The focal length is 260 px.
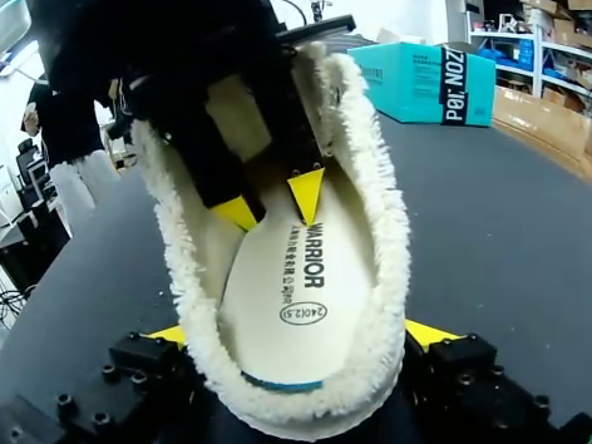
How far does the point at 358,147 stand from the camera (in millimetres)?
96

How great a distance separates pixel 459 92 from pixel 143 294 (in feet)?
1.79

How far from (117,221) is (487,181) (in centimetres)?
37.9

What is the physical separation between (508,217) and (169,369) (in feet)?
0.81

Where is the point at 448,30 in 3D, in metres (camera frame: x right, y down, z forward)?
(2.309, -2.924, 2.716)

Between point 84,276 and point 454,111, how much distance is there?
580 millimetres

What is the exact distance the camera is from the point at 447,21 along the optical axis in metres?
2.63

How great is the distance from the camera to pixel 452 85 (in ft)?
1.22

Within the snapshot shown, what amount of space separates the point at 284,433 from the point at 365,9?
3.99 metres

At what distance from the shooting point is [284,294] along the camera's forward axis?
0.10 m

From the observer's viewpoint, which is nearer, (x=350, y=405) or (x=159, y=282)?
(x=350, y=405)

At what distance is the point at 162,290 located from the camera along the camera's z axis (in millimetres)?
142

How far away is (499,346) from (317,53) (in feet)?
0.57

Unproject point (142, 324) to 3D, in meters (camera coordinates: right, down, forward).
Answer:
(-0.085, 0.056, 0.120)

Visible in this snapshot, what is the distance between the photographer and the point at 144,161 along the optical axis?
109 millimetres

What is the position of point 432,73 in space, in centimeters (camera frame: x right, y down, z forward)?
(23.6, -25.9, 36.1)

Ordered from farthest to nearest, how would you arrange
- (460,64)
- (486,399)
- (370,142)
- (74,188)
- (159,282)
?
1. (74,188)
2. (460,64)
3. (159,282)
4. (370,142)
5. (486,399)

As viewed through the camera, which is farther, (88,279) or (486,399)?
(88,279)

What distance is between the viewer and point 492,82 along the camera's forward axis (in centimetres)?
36.6

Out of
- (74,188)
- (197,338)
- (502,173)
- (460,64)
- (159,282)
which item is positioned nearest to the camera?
(197,338)

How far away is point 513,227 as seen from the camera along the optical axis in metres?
0.16

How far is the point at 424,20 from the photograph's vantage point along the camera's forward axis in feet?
8.80

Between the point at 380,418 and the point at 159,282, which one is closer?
the point at 380,418
